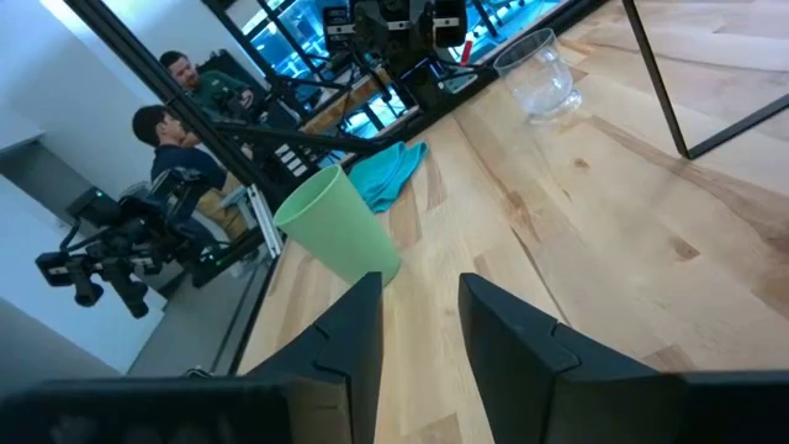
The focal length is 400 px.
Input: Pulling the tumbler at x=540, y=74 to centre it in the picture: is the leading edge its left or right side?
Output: left
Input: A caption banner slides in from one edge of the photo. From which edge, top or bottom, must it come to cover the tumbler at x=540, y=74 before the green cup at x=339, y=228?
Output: top
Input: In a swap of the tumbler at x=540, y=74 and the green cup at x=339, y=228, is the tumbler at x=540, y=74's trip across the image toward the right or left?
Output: left
